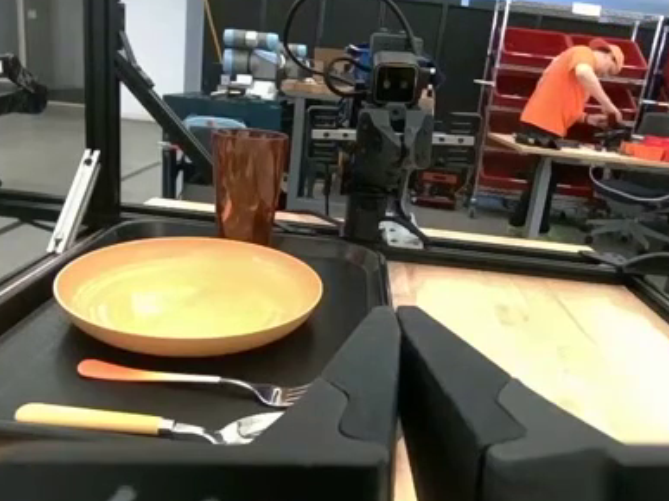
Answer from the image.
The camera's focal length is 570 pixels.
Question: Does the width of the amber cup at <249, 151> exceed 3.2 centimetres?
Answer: Yes.

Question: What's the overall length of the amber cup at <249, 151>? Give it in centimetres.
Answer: ~13 centimetres.

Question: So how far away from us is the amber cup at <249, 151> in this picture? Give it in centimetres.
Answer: ~63 centimetres.

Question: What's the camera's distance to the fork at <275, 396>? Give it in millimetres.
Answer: ~424 millimetres.

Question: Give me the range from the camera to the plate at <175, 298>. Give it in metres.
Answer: ~0.57 metres.

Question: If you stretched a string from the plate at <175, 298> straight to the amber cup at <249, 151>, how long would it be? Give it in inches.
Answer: ~7 inches.

